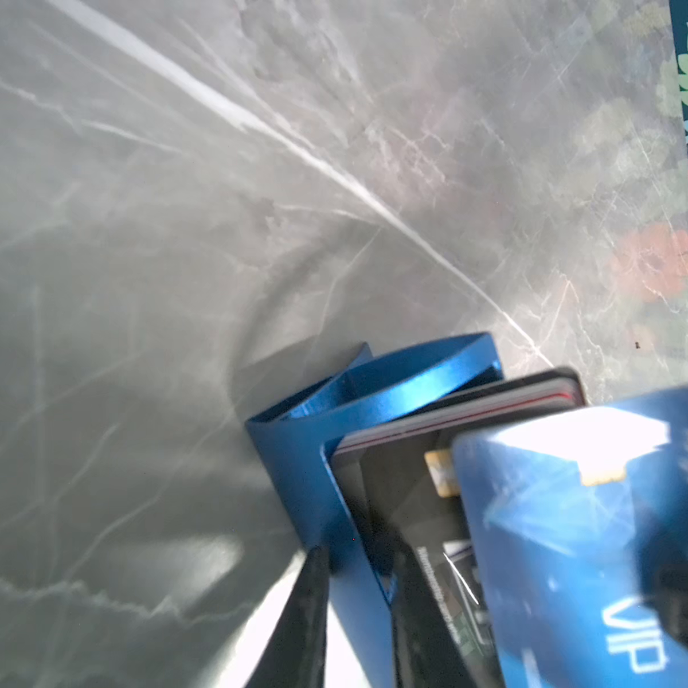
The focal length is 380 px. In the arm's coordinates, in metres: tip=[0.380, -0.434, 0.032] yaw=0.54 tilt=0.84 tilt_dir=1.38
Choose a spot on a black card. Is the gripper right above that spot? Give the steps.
Black card: pixel (400, 495)
Going straight down, the gripper lands at: (361, 569)
Offset right in the picture ≈ 0.000 m
Offset up in the picture ≈ 0.019 m
Picture right, in the arm's axes = (cos(yaw), sin(yaw)) = (cos(0.54), sin(0.54)) = (0.858, 0.514)
Picture up, in the arm's axes = (-sin(yaw), cos(yaw)) = (-0.514, 0.858)
Move = offset right * picture right + offset up * picture up = 0.000 * (0.858, 0.514) + 0.019 * (-0.514, 0.858) = (-0.010, 0.016) m
Target = tip + move = (0.380, -0.434) + (-0.010, 0.016) = (0.370, -0.418) m
Length of the move = sqrt((-0.010)^2 + 0.016^2) = 0.019 m
Lined up (within 0.02 m)? 0.019 < 0.02, so yes
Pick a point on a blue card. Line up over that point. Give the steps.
Blue card: pixel (608, 506)
Going straight down, the gripper lands at: (361, 569)
Offset right in the picture ≈ 0.025 m
Offset up in the picture ≈ 0.019 m
Picture right, in the arm's axes = (cos(yaw), sin(yaw)) = (cos(0.54), sin(0.54)) = (0.858, 0.514)
Picture up, in the arm's axes = (-sin(yaw), cos(yaw)) = (-0.514, 0.858)
Move = offset right * picture right + offset up * picture up = 0.025 * (0.858, 0.514) + 0.019 * (-0.514, 0.858) = (0.012, 0.029) m
Target = tip + move = (0.380, -0.434) + (0.012, 0.029) = (0.392, -0.405) m
Length of the move = sqrt(0.012^2 + 0.029^2) = 0.031 m
Lined up to begin with (within 0.02 m)? 0.031 >= 0.02, so no
